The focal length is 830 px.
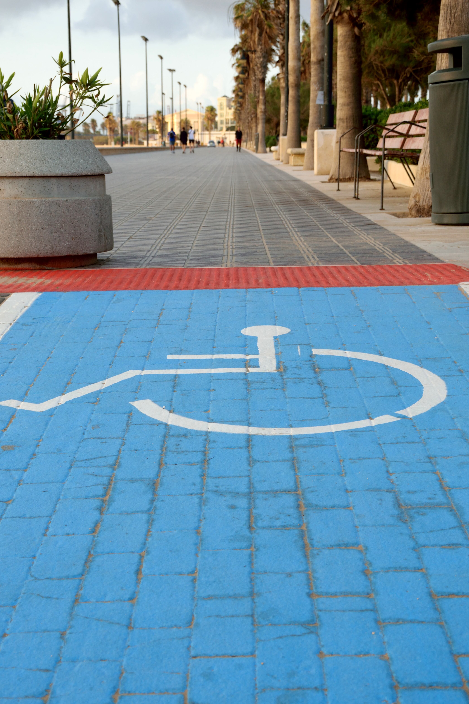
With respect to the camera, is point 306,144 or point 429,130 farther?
point 306,144

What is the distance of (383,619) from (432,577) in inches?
13.0

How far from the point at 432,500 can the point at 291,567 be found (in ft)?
2.65

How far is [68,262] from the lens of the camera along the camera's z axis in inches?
316

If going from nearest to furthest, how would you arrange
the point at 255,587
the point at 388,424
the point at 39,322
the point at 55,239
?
the point at 255,587
the point at 388,424
the point at 39,322
the point at 55,239

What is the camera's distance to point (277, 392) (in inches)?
186

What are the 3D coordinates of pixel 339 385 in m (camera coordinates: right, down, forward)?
(0.61, 0.20, 4.81)

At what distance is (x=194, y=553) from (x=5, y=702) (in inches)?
37.4

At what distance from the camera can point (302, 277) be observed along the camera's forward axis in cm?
722

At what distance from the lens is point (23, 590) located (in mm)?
2943

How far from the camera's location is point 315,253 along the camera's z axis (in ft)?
28.4

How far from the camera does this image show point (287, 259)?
27.1 feet

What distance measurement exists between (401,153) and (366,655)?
11495mm

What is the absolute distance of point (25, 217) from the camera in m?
7.53

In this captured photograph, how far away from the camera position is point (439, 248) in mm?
8588

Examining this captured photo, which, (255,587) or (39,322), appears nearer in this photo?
(255,587)

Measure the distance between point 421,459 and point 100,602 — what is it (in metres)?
1.74

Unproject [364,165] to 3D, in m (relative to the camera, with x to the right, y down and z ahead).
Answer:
(3.23, -4.64, 20.88)

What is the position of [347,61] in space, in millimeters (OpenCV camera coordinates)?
(2594, -6644, 19277)

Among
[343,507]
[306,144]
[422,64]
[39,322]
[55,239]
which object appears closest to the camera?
[343,507]

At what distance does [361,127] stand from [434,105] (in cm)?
1016

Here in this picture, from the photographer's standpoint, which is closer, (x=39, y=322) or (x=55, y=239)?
(x=39, y=322)

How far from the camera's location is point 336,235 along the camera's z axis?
1006 centimetres
